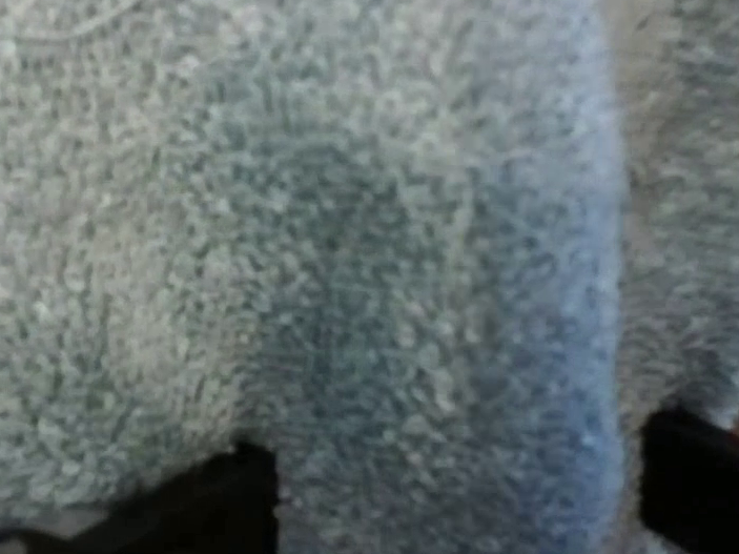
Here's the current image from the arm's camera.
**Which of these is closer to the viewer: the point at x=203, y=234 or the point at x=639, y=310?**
the point at x=203, y=234

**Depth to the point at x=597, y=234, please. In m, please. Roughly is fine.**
0.13m

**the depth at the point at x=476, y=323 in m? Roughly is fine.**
0.13m

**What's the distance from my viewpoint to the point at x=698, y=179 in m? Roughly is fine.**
0.14m

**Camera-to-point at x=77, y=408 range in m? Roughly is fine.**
0.12m

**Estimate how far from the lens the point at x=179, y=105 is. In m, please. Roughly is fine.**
0.11m

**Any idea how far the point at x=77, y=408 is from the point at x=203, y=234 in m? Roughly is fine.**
0.03m

